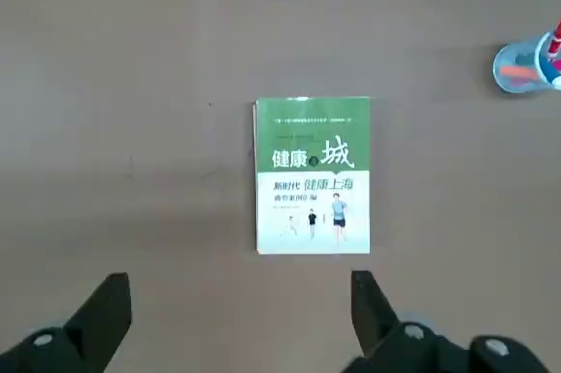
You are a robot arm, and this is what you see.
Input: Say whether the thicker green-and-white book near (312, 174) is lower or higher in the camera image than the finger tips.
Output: Higher.
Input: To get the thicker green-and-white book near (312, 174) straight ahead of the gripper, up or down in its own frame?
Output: Down.
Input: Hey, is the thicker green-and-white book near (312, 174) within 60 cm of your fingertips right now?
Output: Yes.
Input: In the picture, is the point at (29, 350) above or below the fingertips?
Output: Below.
